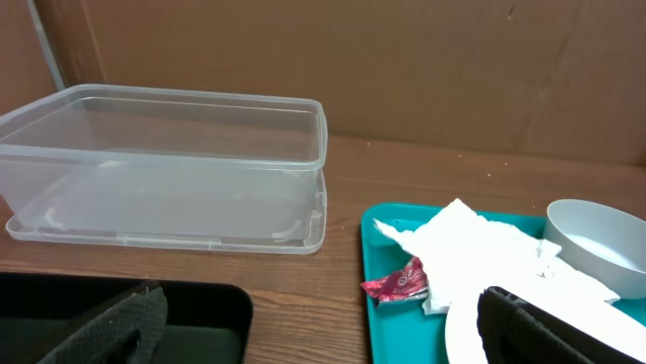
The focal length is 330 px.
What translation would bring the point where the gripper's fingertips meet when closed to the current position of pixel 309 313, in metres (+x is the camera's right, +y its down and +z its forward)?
(-0.012, 0.078, 0.184)

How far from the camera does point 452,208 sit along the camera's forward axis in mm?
400

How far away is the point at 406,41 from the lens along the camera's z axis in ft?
1.741

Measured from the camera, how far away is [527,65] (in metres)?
0.534

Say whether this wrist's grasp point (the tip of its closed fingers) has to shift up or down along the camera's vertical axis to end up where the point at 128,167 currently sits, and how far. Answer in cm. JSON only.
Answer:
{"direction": "up", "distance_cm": 4.8}

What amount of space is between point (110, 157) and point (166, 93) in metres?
0.186

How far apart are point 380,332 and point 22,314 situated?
279 millimetres

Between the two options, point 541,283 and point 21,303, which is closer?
point 21,303

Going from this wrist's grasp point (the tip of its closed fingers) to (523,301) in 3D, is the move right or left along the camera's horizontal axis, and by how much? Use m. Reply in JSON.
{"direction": "right", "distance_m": 0.050}

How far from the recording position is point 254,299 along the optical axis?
0.941 ft

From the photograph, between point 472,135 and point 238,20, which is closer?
point 238,20

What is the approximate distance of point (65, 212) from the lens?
32.1cm

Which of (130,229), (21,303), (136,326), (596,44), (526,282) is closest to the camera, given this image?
(136,326)

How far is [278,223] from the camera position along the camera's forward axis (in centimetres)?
33.5

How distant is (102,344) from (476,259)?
0.323 metres

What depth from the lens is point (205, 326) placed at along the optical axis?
0.258 meters

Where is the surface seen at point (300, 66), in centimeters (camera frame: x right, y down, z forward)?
(-4.3, -20.4, 57.1)

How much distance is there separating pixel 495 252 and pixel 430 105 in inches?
12.81

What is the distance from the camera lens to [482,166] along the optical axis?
557 mm

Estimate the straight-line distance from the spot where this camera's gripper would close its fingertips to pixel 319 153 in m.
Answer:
0.216

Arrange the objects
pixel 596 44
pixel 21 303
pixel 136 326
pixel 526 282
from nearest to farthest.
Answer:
pixel 136 326, pixel 21 303, pixel 526 282, pixel 596 44

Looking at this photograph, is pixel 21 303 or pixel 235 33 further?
pixel 235 33

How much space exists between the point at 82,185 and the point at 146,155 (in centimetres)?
8.0

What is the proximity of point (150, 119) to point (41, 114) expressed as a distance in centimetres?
11.8

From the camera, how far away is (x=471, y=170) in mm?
539

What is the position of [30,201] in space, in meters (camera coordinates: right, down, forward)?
(-0.283, 0.018, 0.312)

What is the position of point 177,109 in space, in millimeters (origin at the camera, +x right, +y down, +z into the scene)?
(-201, -99, 443)
